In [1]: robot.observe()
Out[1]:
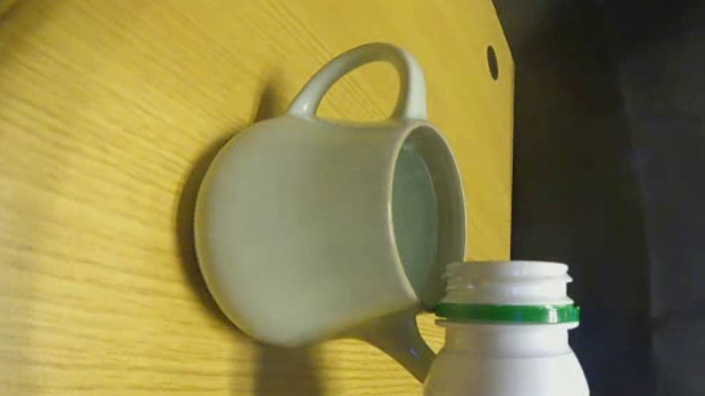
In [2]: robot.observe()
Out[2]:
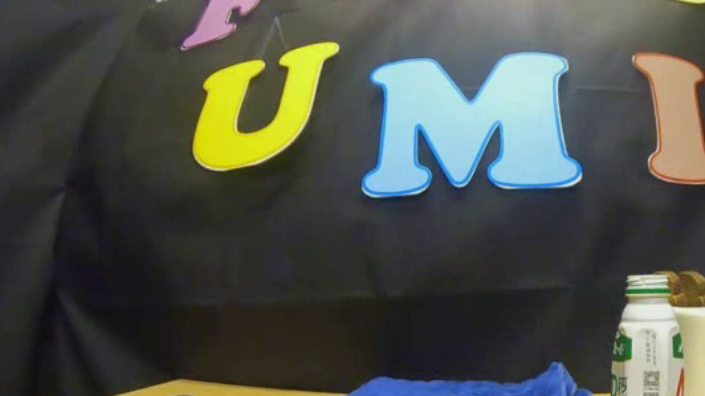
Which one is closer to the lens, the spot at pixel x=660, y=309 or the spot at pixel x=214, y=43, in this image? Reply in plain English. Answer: The closer one is the spot at pixel x=660, y=309.
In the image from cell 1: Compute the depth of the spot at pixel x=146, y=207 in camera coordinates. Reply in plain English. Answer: I'd say 133 mm.
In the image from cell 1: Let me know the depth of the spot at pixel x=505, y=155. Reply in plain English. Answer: Maybe 641 mm.
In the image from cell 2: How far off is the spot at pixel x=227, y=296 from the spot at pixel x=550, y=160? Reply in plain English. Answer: approx 678 mm
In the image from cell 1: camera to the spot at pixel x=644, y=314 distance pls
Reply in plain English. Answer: About 408 mm.
